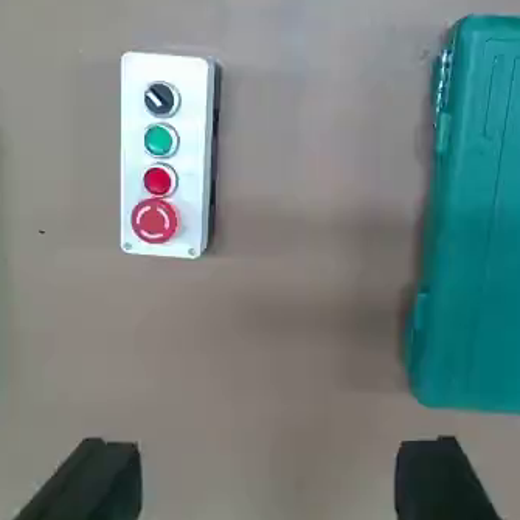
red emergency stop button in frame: Yes
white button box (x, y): (194,162)
